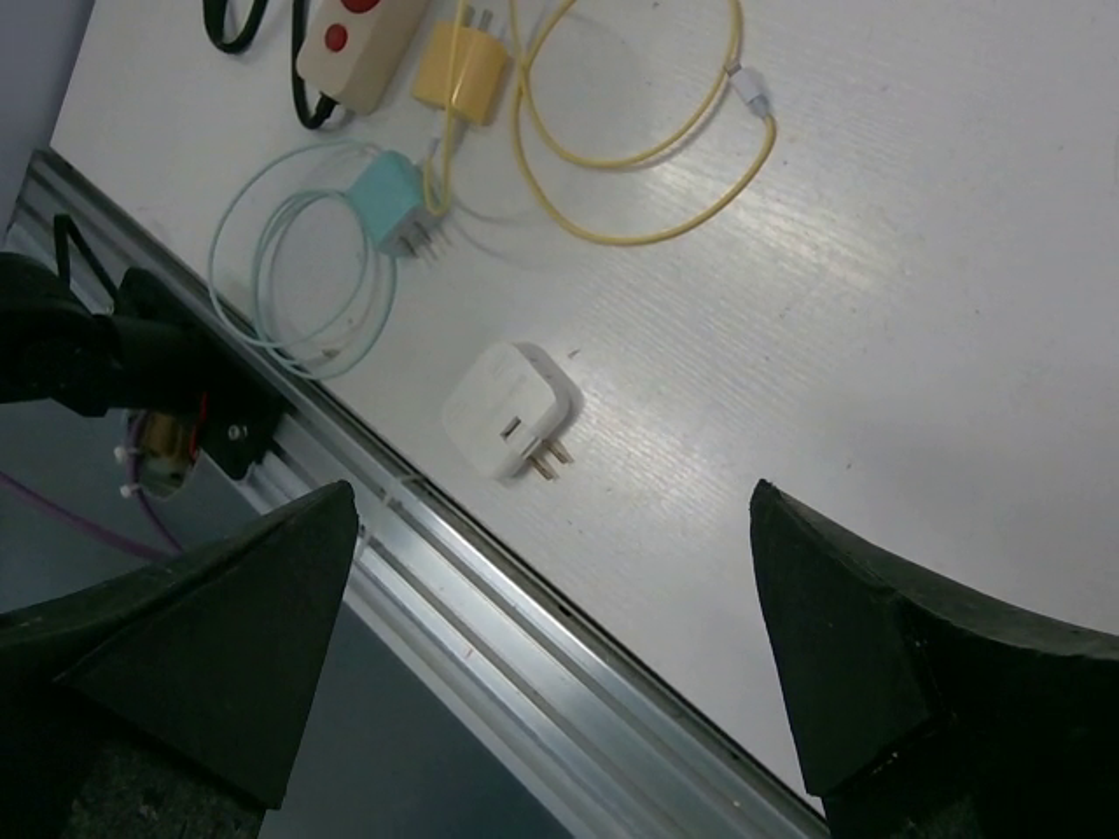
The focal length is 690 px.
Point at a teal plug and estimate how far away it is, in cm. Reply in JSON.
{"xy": [387, 196], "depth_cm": 38.9}
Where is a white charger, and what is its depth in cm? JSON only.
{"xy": [511, 402], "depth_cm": 36.2}
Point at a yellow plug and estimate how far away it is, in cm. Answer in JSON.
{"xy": [479, 60], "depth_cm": 36.9}
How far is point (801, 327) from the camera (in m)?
0.31
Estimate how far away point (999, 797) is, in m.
0.06
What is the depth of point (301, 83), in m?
0.46
